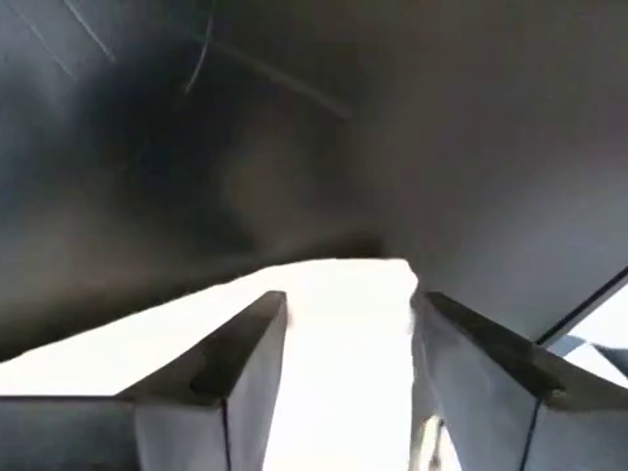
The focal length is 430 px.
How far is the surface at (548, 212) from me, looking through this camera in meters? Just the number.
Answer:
0.138
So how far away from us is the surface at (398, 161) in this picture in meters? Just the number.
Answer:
0.108
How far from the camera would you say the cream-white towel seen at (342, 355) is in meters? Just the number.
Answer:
0.109
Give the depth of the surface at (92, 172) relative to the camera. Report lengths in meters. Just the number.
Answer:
0.087
